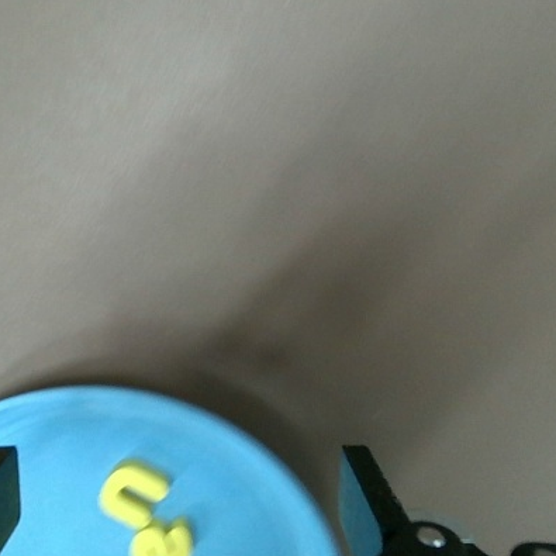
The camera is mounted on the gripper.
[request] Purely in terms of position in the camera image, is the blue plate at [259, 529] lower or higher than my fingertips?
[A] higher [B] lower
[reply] [B] lower
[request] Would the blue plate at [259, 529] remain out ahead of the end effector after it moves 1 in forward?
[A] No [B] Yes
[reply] [B] Yes
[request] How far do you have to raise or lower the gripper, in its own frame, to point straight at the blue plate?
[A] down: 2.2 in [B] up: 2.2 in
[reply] [A] down: 2.2 in
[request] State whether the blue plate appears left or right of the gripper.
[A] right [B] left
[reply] [A] right
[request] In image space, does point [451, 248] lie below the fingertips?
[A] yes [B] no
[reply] [B] no
